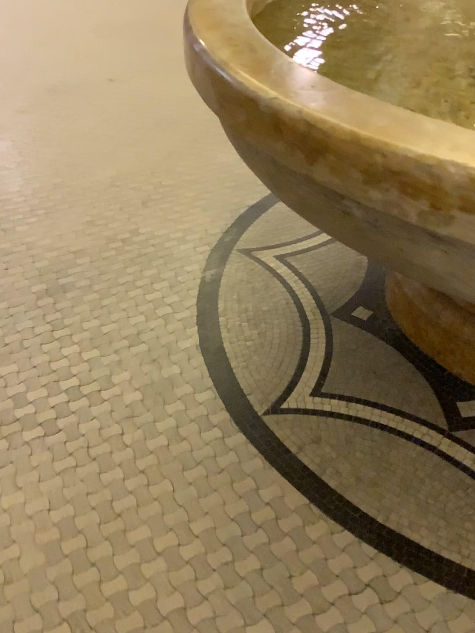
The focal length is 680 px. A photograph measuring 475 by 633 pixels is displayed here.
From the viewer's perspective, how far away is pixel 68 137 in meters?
2.80

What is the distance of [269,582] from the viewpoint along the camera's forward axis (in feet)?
4.14

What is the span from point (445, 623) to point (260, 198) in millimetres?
1574

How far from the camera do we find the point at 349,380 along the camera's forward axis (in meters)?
1.67

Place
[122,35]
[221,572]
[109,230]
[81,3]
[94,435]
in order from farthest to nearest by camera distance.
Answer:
[81,3]
[122,35]
[109,230]
[94,435]
[221,572]

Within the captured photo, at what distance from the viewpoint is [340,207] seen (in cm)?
108

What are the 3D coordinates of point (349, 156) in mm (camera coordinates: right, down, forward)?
(154, -219, 922)

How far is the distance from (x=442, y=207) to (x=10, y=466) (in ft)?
3.52

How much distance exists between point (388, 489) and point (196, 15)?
1.06 meters

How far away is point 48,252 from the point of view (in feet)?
6.96

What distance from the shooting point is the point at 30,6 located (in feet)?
14.5

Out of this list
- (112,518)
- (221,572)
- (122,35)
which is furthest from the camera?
(122,35)

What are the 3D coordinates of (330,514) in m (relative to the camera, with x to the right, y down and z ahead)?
(0.19, 0.40, 1.37)

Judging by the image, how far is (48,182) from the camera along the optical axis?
249 cm

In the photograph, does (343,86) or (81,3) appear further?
(81,3)

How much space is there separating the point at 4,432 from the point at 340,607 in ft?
2.70

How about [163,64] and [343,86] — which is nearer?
[343,86]

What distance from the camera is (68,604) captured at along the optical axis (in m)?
1.23

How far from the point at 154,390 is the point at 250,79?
0.82 meters

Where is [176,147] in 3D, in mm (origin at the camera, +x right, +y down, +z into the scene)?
(-246, -688, 2738)

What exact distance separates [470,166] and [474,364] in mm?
912

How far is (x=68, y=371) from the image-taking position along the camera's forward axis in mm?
1698

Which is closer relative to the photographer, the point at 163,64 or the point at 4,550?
the point at 4,550
